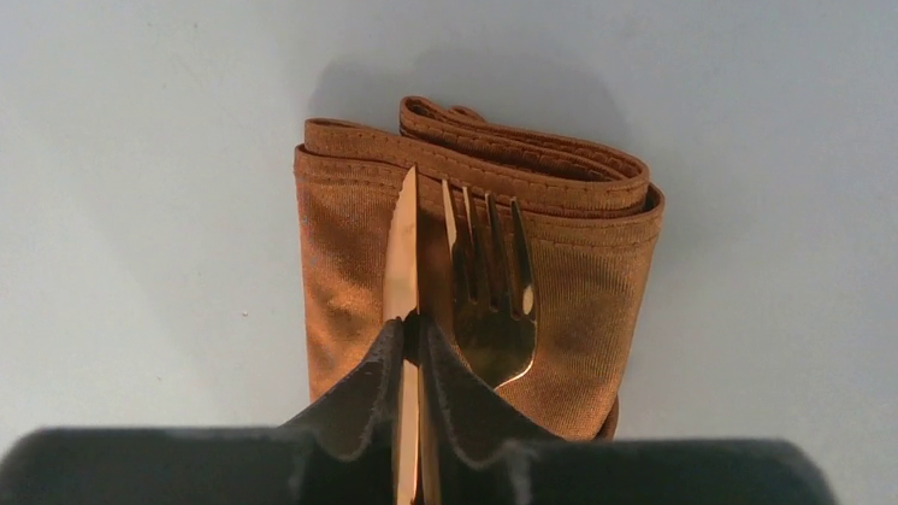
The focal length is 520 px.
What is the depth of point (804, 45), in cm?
9.4
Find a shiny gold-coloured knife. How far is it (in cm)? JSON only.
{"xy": [400, 256], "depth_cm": 13.4}
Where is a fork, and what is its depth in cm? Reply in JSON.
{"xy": [492, 292], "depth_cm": 12.1}
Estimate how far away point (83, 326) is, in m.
0.26
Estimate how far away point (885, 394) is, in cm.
10.8
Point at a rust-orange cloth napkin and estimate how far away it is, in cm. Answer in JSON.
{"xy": [591, 204], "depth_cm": 10.3}
